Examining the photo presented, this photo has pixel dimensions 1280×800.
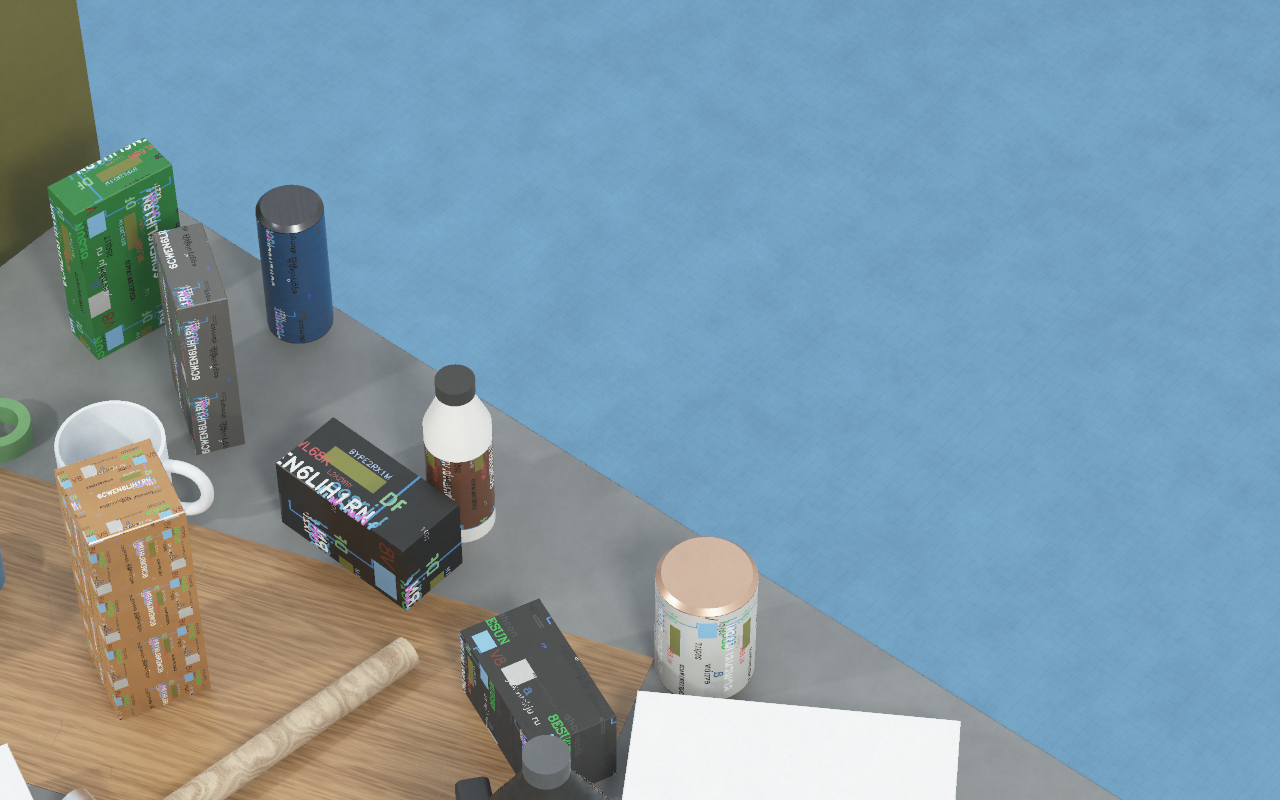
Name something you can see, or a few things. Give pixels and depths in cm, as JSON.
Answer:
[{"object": "bottle", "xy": [461, 449], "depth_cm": 261.6}, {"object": "can", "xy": [705, 617], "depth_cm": 251.7}]

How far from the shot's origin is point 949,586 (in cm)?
370.7

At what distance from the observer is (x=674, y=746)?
2492mm

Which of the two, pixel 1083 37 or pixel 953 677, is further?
pixel 1083 37

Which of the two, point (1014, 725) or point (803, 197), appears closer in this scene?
point (1014, 725)

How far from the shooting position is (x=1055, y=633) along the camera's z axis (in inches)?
144.36

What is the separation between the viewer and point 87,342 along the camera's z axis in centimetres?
281.9

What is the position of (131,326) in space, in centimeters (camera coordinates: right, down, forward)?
(-40.4, -5.8, 281.9)

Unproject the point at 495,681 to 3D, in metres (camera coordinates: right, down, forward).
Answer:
(-0.103, 0.200, 2.520)

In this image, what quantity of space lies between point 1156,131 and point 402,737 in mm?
1854

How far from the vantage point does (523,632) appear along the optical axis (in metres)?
2.549

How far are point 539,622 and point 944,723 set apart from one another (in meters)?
0.300

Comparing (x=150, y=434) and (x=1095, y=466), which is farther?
(x=1095, y=466)

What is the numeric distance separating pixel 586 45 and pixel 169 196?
5.103ft

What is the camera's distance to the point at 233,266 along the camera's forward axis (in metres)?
2.889

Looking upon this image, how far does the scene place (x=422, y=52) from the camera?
4246 millimetres

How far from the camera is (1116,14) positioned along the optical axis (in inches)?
169.12

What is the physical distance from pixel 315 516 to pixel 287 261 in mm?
219
